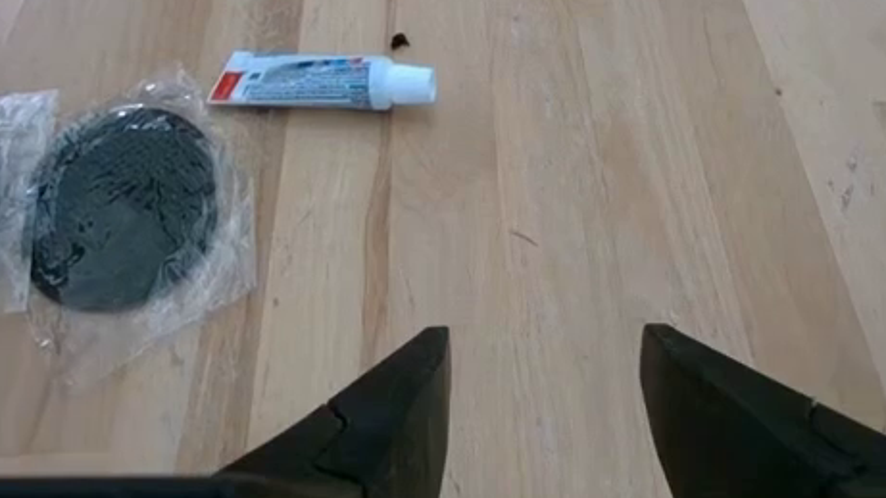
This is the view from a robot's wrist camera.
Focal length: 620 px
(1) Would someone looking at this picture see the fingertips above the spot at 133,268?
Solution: No.
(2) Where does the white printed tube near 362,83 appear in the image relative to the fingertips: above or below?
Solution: Above.
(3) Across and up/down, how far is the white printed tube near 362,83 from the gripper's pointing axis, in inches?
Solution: Left 2.6 inches and up 1.0 inches.
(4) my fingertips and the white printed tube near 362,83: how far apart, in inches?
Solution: 7.8 inches.
